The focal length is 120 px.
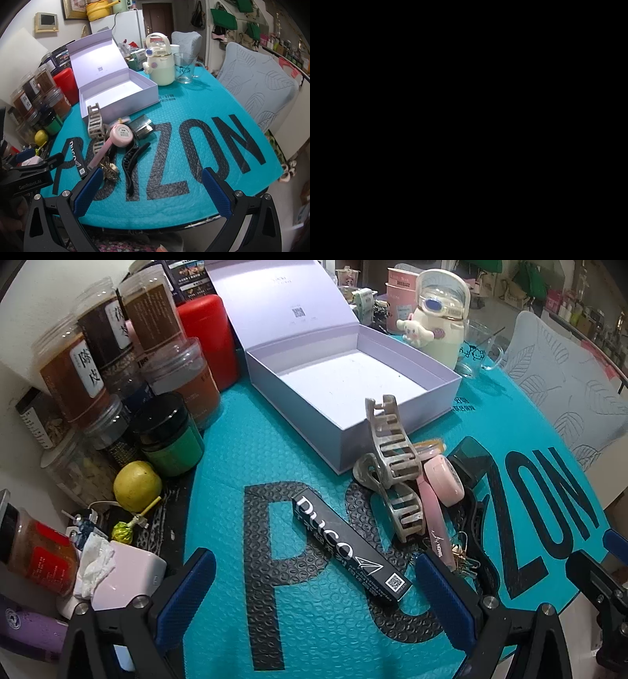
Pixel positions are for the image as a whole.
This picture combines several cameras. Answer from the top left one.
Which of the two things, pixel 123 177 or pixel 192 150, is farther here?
pixel 192 150

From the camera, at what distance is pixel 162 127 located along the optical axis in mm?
285

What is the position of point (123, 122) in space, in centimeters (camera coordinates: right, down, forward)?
(-6.4, -2.2, 25.8)

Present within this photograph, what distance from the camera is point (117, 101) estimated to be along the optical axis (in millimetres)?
280

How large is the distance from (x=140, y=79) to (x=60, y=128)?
1.104 feet

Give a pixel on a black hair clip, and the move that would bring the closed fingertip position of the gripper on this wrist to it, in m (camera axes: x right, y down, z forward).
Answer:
(134,161), offset (-0.037, 0.019, 0.093)

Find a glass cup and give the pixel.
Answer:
[184, 68]

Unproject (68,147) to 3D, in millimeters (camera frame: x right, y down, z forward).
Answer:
(-235, 41, 272)

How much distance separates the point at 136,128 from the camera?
24.7 centimetres

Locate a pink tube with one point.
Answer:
[100,153]

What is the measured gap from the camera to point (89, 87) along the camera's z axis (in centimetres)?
40.0

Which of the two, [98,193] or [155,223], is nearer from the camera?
[155,223]

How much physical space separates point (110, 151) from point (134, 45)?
2.875 ft

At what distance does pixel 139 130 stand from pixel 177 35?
960mm

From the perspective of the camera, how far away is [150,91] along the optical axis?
313 millimetres

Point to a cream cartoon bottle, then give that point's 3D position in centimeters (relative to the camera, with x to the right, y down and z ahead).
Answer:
[160, 66], at (2.7, -21.5, 34.5)

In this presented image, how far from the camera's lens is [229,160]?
0.667 feet

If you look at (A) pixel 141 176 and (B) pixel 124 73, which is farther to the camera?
(B) pixel 124 73

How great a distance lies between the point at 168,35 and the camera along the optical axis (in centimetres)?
291.9

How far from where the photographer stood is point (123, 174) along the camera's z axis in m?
0.21

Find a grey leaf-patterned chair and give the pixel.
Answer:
(257, 85)

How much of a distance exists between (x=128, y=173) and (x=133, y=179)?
0.057 feet

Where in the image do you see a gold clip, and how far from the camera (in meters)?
(109,170), 0.195 meters
